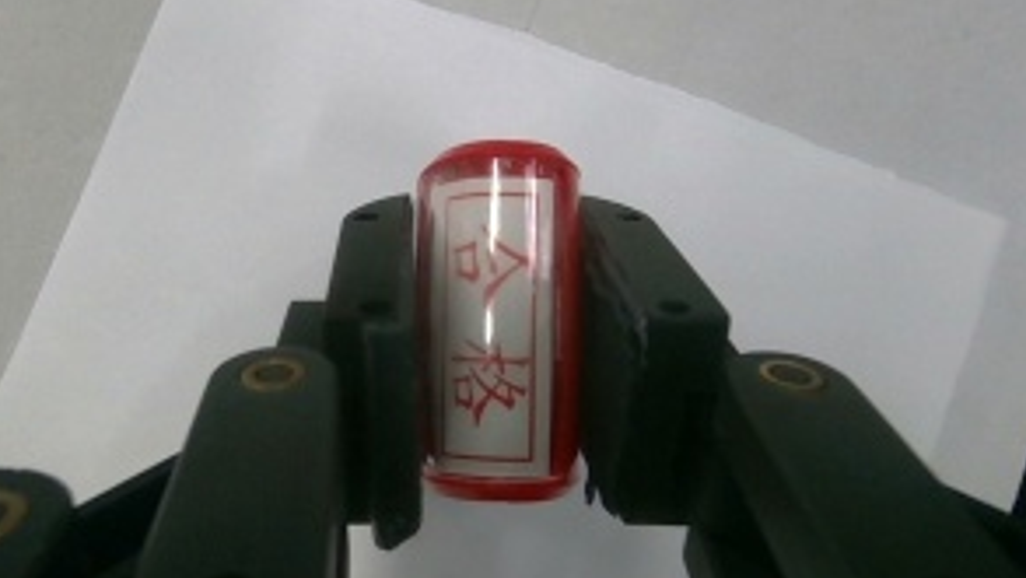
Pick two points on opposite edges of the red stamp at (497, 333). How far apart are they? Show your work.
Physical size ≈ 4.8 cm
Edge pixels: (497, 141), (497, 499)
Size in pixels = 499 - 141 = 358 px
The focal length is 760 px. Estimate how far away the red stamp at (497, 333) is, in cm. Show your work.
Distance from the camera = focal length * physical size / size in pixels = 760 * 4.8 / 358 = 10.2 cm
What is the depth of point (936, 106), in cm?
13.6
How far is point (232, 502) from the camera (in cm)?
6.2
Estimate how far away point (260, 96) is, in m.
0.13
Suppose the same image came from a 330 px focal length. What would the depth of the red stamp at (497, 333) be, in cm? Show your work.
Distance from the camera = focal length * physical size / size in pixels = 330 * 4.8 / 358 = 4.4 cm
